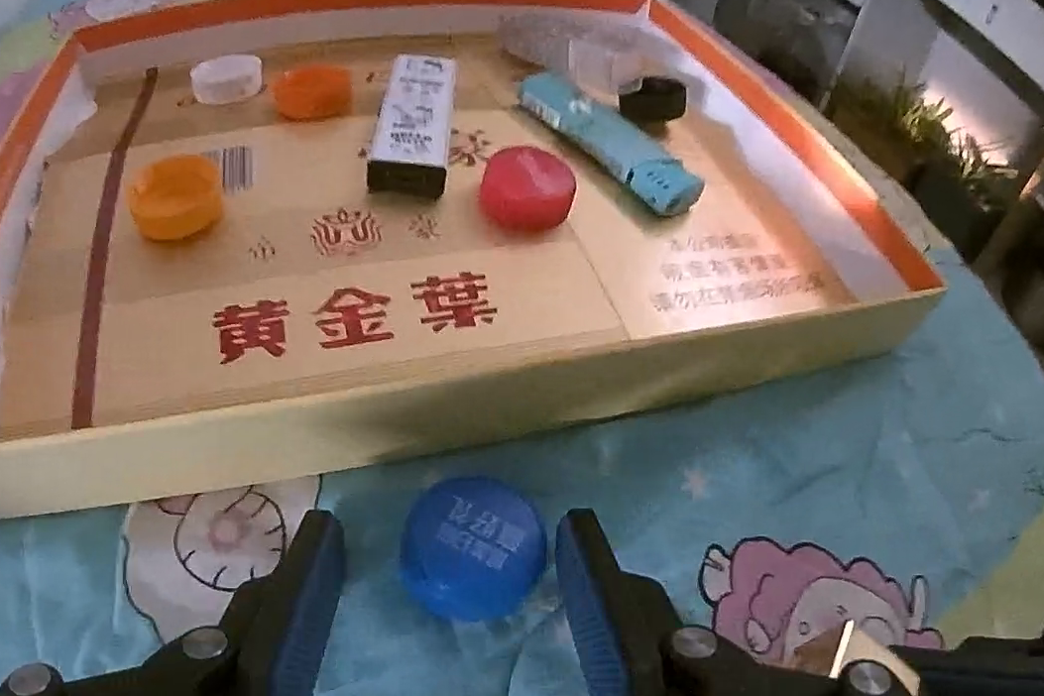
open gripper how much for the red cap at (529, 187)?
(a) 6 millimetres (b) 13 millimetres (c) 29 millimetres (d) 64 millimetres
c
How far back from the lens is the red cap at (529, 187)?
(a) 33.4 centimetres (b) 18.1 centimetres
b
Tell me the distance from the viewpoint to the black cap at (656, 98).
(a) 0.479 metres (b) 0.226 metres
b
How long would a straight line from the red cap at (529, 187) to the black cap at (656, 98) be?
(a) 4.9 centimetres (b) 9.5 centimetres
b
